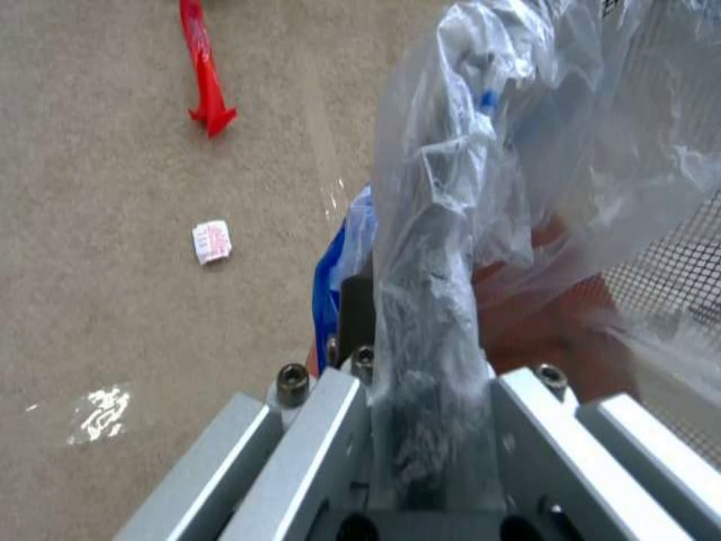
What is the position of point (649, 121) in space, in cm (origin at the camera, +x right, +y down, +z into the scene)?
(11.7, -4.5, 14.9)

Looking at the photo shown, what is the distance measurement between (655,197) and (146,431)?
46.8cm

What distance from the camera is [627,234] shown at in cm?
16.4

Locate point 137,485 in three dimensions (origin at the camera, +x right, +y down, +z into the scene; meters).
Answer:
(-0.238, 0.171, 0.385)

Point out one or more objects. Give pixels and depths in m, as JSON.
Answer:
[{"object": "liner", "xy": [466, 194], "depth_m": 0.105}]

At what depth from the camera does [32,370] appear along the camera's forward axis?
38.8cm

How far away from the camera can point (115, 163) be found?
502 millimetres

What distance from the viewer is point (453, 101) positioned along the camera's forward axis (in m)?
0.108

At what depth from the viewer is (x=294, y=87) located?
67.8 cm

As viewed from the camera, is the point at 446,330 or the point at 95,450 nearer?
the point at 446,330

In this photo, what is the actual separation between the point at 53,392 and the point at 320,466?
456mm

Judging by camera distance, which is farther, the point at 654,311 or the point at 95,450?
the point at 95,450

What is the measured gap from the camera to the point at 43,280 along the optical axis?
42.1 cm

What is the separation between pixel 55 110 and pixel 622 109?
64.3cm

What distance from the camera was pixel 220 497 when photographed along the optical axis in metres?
0.071

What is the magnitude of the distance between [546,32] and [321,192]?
1.665ft

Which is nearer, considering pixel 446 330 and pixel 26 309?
pixel 446 330

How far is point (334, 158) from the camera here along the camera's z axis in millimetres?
652
